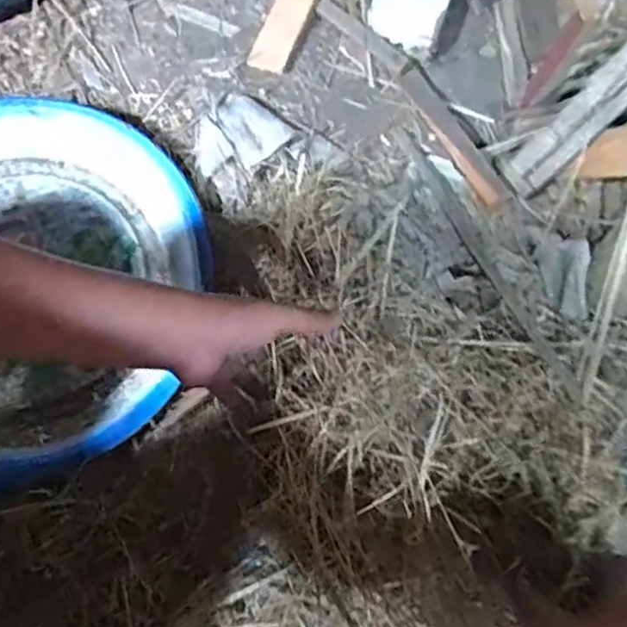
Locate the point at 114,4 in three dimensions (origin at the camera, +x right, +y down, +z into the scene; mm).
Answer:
(-242, -376, 777)

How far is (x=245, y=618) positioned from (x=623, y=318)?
0.487m

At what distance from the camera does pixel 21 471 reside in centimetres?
60.6

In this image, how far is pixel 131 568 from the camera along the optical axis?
59.9cm

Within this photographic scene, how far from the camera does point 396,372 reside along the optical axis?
580 millimetres

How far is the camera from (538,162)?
745 millimetres

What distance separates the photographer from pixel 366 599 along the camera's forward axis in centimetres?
60.3

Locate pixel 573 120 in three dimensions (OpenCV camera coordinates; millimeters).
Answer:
(280, -209, 715)

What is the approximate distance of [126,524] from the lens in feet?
2.005

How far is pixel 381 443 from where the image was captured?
566 mm

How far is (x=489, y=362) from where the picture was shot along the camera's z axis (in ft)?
2.152

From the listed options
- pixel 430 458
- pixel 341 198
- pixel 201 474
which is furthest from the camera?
pixel 341 198

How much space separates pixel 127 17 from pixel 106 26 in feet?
0.092

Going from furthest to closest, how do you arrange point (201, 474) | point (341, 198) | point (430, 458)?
point (341, 198)
point (201, 474)
point (430, 458)

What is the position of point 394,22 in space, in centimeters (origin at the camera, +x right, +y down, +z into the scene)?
(9.9, -35.4, 79.1)

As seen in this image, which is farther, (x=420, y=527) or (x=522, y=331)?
(x=522, y=331)

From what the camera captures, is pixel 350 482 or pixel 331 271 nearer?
pixel 350 482

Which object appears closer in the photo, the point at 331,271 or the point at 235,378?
the point at 235,378

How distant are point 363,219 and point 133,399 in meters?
0.308

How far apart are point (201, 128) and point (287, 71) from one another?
0.129 meters

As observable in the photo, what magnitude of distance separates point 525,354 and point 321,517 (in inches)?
10.22

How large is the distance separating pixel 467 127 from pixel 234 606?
22.93 inches

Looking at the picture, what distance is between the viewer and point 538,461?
1.924ft
